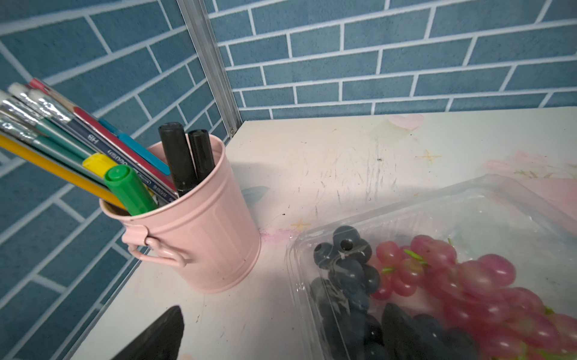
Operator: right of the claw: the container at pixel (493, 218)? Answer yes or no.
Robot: Yes
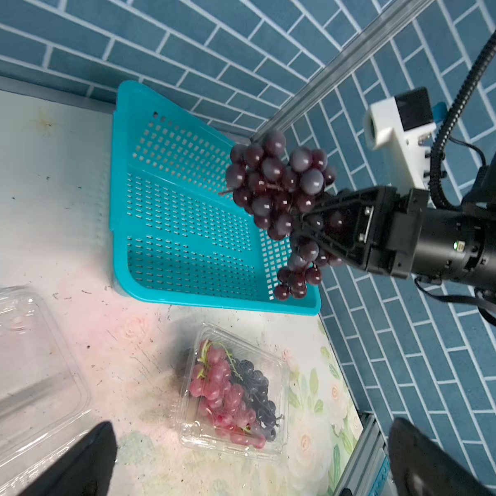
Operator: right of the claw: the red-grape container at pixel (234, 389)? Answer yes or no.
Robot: No
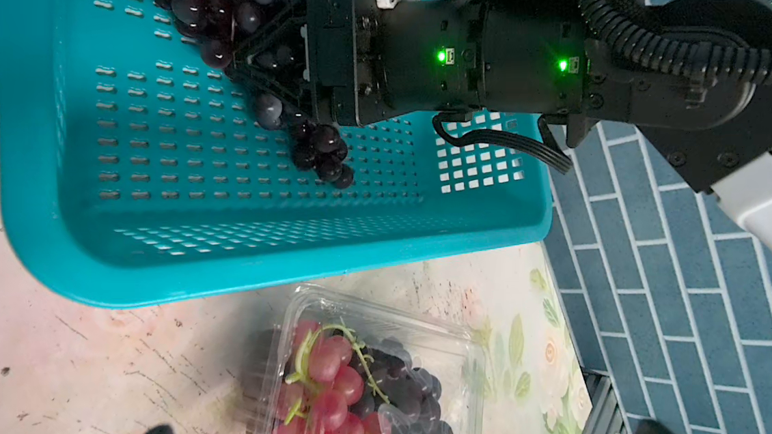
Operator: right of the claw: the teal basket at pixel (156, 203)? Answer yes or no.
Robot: No
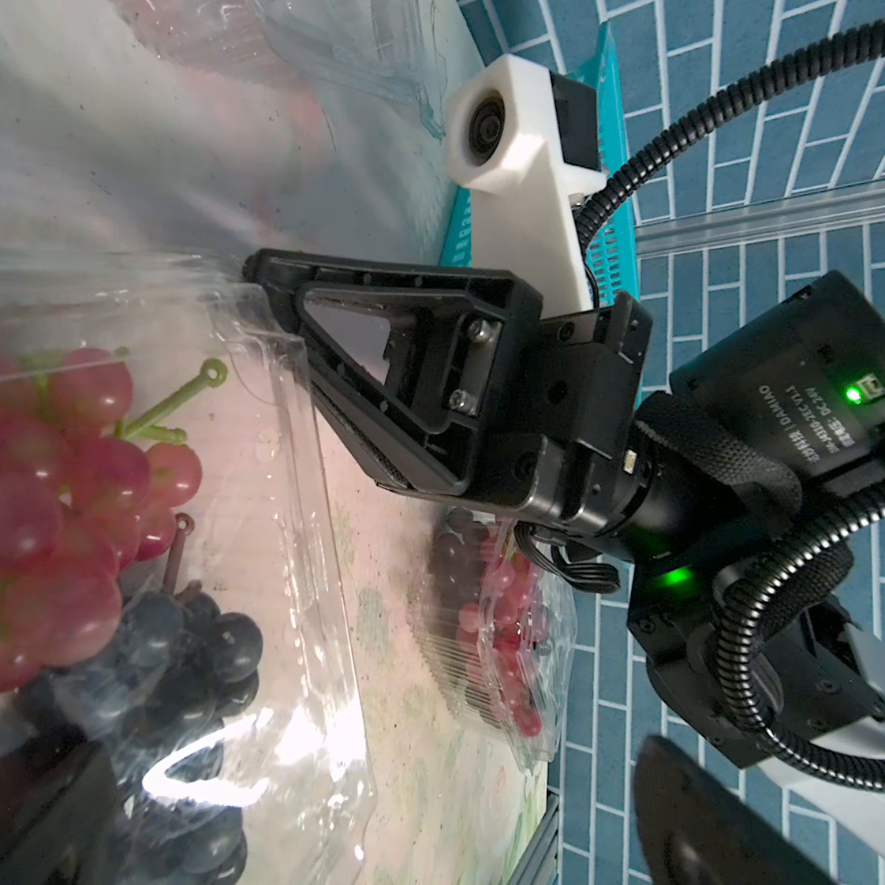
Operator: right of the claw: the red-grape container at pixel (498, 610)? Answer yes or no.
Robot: Yes
